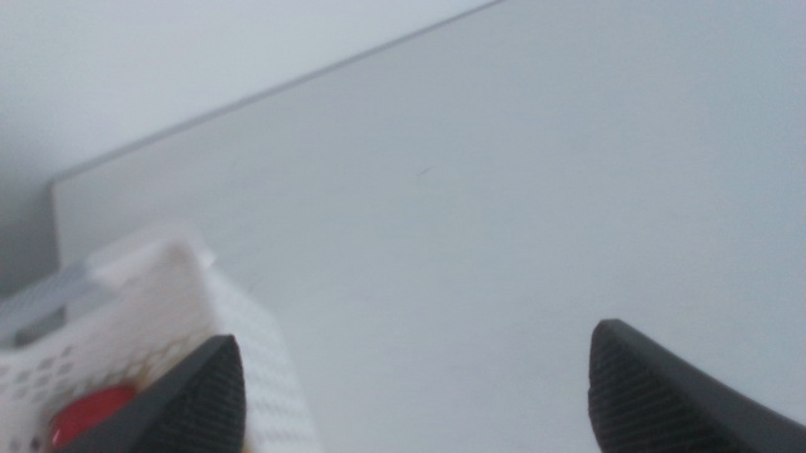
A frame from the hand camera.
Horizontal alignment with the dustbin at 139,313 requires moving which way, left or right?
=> left
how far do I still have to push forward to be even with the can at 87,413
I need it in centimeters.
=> 19.5 centimeters
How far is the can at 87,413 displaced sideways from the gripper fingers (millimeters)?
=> 202 millimeters to the left
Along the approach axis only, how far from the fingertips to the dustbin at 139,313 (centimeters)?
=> 18.1 centimeters
